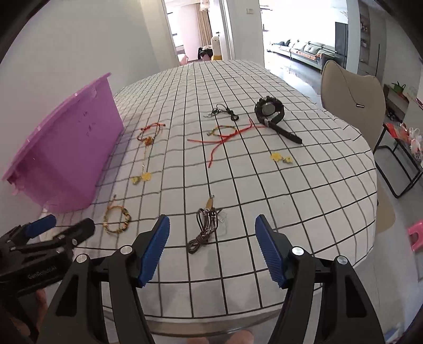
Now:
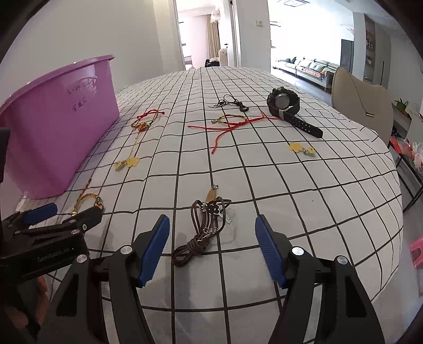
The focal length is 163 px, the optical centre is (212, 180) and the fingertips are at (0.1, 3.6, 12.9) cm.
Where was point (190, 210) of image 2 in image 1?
[195, 215]
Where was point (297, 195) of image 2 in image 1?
[272, 200]
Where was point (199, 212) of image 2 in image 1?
[202, 216]
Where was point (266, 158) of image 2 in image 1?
[251, 169]
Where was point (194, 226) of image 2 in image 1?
[199, 226]
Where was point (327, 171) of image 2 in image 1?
[301, 177]
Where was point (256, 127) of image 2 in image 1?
[244, 138]
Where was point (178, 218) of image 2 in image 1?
[187, 221]
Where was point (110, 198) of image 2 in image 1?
[134, 209]
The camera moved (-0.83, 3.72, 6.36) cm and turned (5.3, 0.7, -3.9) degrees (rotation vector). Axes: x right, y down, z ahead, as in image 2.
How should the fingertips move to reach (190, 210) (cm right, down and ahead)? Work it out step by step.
Same point in image 1: (195, 215)
Lens distortion: small
Corrected for the turn = (195, 215) rotated by (-5.3, -0.7, 3.9) degrees = (190, 230)
Shift in y = 230 - 210 = 20 px
Pixels from centre = 230 - 180 = 50 px
Depth = (focal length · move down - pixels from centre · move ahead) / shift = (163 · 3.72 - 50 · 6.36) / 20 = (606.36 - 318) / 20 = 288.36 / 20 = 14.4 cm
Right of the camera = (x - centre x) · depth / focal length = (190 - 212) · 14.4 / 163 = -1.9 cm
Down from the camera = (y - centre y) · depth / focal length = (210 - 180) · 14.4 / 163 = 2.7 cm
Offset = (right, down, depth) - fingertips = (-1.9, 2.7, 14.4) - (0.1, 3.6, 12.9) = (-2.0, -0.9, 1.5) cm
Is that point where the fingertips would close? no
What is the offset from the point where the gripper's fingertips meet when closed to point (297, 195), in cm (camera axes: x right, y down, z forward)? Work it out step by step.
Same point in image 1: (272, 200)
Lens distortion: too large to triangulate
Estimated depth ≈ 15.0 cm
Right of the camera ≈ 8.7 cm
Down from the camera ≈ 1.5 cm
Offset = (right, down, depth) - fingertips = (8.7, 1.5, 15.0) - (0.1, 3.6, 12.9) = (8.6, -2.1, 2.1) cm
Is that point where the fingertips would close? no
